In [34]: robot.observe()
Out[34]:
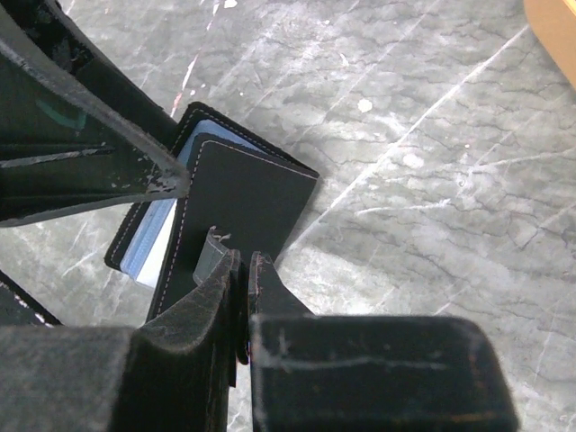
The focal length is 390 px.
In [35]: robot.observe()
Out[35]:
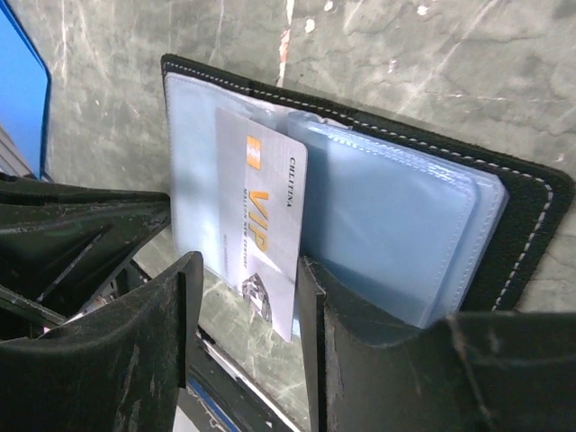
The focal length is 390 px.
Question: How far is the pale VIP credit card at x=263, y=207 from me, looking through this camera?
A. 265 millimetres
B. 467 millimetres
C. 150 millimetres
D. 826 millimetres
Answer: C.

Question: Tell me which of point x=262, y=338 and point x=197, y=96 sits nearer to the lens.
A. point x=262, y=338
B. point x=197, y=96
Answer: B.

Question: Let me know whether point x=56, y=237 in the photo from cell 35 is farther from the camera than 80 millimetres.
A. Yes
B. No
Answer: A.

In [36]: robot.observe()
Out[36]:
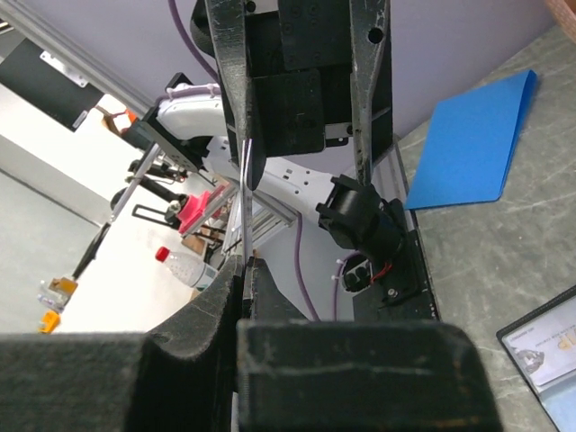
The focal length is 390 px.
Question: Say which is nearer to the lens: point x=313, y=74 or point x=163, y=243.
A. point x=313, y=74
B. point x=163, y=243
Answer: A.

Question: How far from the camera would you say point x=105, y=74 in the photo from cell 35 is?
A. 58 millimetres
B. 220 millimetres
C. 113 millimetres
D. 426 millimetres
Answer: B.

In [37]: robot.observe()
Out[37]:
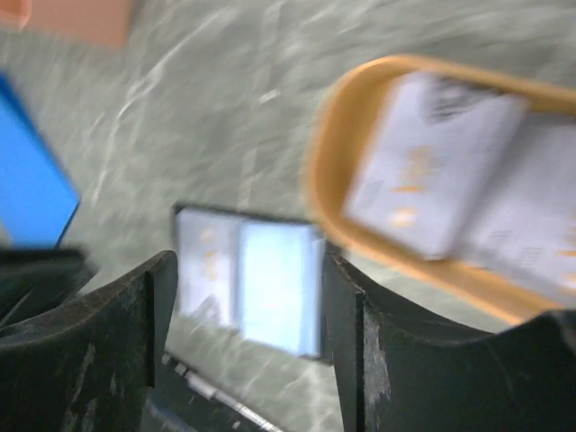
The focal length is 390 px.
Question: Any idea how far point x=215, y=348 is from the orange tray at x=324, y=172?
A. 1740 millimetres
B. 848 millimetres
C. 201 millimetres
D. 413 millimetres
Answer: C.

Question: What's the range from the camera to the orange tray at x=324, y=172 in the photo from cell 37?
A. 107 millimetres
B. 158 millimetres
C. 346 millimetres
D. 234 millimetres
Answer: D.

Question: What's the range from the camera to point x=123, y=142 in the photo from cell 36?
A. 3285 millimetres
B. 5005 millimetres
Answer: A.

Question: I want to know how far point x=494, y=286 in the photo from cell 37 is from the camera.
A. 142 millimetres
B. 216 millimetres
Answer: B.

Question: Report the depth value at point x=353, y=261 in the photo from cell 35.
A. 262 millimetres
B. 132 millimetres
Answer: B.

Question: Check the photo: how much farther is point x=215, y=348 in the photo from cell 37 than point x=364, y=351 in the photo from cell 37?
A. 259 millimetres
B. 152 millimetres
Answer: A.

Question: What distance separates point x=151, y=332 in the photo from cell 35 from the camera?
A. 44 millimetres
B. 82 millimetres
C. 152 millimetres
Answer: B.

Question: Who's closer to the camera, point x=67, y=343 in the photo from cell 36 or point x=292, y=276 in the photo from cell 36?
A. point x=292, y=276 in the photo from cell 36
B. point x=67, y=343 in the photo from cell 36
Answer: B.

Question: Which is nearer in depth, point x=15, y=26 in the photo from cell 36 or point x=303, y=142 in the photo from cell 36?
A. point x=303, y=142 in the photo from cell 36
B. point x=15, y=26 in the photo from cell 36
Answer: A.

